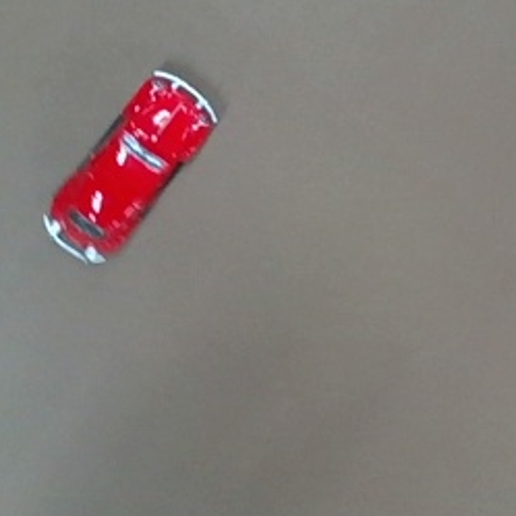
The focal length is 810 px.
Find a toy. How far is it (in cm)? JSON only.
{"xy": [133, 164], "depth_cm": 43.9}
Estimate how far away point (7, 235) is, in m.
0.467
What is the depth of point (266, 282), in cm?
50.0
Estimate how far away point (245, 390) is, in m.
0.517
